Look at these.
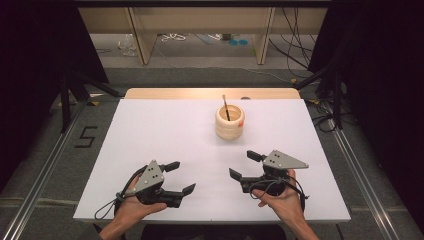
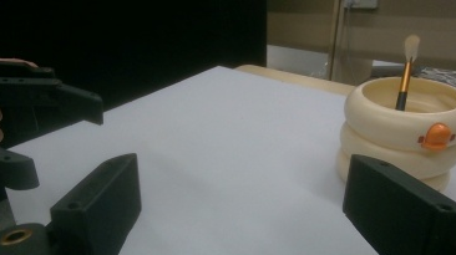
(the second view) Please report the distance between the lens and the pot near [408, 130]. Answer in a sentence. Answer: From where the picture was taken, the pot near [408, 130] is about 21.7 cm away.
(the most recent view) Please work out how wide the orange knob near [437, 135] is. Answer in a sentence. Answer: The width across the orange knob near [437, 135] works out to 1.8 cm.
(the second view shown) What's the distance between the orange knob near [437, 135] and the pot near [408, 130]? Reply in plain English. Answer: Straight-line distance, the orange knob near [437, 135] to the pot near [408, 130]: 2.0 cm.
